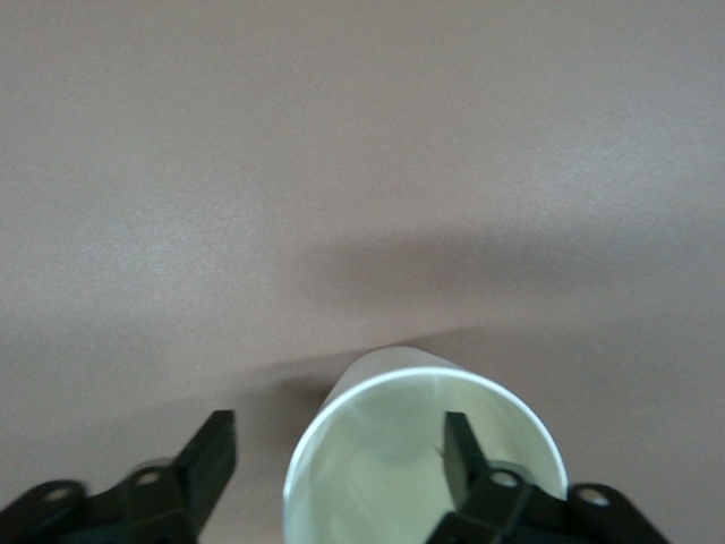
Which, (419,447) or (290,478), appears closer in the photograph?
(290,478)

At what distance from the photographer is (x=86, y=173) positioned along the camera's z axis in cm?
18.9

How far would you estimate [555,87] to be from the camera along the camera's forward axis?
0.196 meters

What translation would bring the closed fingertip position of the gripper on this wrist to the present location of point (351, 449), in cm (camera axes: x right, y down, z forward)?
(0.4, 1.2, 2.5)

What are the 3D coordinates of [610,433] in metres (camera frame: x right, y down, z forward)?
(0.113, 0.073, 0.202)

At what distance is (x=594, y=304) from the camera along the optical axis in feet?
0.657

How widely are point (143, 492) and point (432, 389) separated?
4.79 inches

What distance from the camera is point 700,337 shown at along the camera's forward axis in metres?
0.203

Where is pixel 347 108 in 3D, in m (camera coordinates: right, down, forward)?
(-0.008, -0.074, 0.193)

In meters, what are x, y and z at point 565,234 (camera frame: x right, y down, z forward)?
(0.091, -0.020, 0.199)

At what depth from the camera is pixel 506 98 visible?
0.642 feet

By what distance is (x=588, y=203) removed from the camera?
0.199 meters

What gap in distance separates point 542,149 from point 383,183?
74mm

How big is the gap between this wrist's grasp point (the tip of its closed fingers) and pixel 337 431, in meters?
0.023

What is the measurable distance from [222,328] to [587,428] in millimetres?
173

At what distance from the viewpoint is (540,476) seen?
128mm

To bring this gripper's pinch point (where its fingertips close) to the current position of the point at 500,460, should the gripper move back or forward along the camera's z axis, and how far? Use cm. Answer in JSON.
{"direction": "back", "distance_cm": 2.6}

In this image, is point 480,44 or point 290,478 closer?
point 290,478

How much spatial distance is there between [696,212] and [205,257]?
224 millimetres

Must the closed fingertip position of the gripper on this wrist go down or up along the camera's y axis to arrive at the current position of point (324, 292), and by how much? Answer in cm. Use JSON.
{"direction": "up", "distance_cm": 5.5}

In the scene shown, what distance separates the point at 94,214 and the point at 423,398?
0.165 metres

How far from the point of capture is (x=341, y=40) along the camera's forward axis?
7.54 inches

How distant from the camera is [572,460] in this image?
0.662 ft

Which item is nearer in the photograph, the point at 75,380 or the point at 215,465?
the point at 215,465

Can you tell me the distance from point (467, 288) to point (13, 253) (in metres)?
0.199
